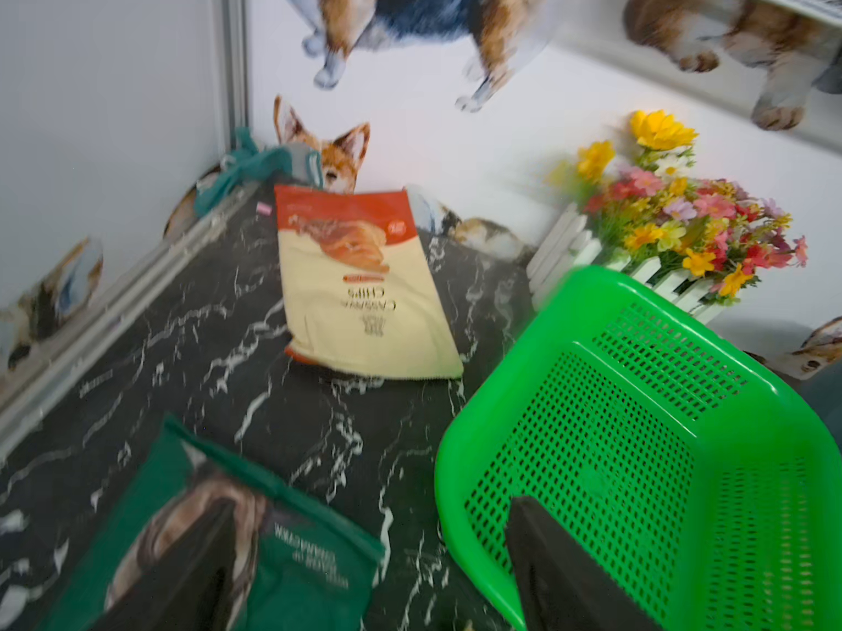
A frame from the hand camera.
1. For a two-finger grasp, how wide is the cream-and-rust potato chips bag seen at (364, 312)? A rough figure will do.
7 inches.
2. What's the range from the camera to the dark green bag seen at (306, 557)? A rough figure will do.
10 inches.
